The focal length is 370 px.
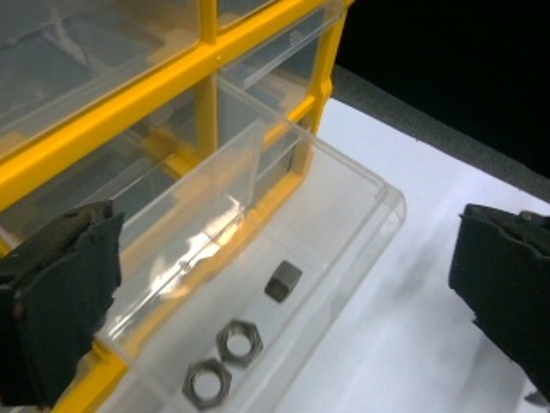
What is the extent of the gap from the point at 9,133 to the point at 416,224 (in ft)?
1.20

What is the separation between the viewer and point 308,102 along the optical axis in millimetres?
311

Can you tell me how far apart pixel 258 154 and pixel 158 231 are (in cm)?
6.8

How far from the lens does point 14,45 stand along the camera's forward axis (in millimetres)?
107

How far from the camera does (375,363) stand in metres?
0.31

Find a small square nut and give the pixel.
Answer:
(282, 281)

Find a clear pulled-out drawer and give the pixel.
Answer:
(334, 214)

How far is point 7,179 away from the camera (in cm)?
11.9

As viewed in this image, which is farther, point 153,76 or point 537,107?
point 537,107

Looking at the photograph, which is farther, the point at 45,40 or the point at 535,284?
the point at 45,40

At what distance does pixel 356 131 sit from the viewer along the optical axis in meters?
0.47

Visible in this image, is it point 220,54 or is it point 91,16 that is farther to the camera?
point 220,54

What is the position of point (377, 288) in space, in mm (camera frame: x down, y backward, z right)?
(75, -348, 93)

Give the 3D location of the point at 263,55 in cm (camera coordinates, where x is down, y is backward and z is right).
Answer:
(-8.3, -20.6, -0.6)

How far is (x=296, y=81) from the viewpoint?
27.8 centimetres

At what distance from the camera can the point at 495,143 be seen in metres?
1.26

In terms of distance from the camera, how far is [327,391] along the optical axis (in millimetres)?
292

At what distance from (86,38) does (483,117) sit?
1.33 meters

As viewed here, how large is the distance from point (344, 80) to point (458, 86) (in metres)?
0.39
